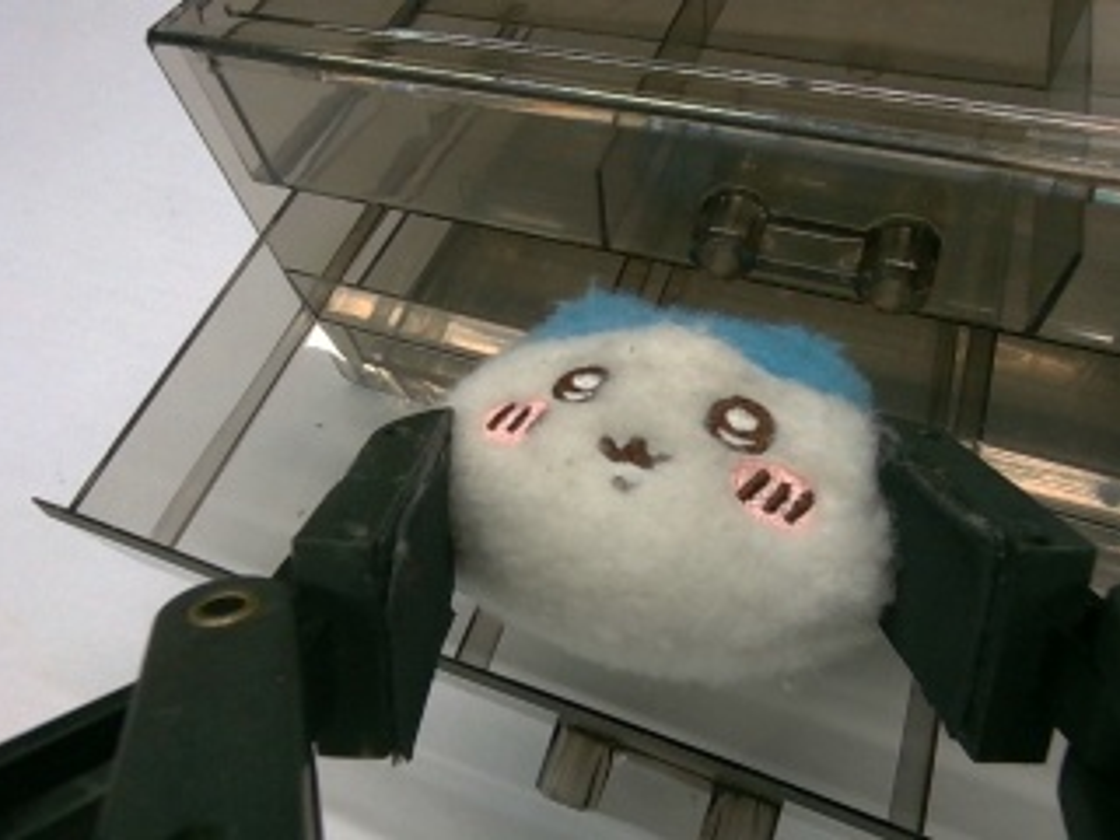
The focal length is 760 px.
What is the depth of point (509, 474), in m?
0.09
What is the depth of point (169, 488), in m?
0.15
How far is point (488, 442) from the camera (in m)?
0.09
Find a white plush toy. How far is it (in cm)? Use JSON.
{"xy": [666, 498], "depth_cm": 8.4}
